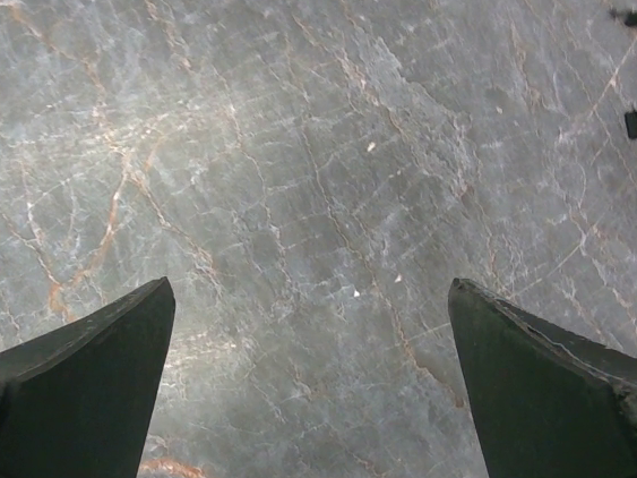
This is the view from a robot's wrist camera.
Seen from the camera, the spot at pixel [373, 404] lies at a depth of 263 mm.
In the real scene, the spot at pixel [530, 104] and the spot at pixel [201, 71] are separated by 182 mm, point to point.
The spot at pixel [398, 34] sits 268 mm from the camera.
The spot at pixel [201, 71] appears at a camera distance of 261 mm.
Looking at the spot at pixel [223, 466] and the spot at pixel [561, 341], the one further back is the spot at pixel [223, 466].
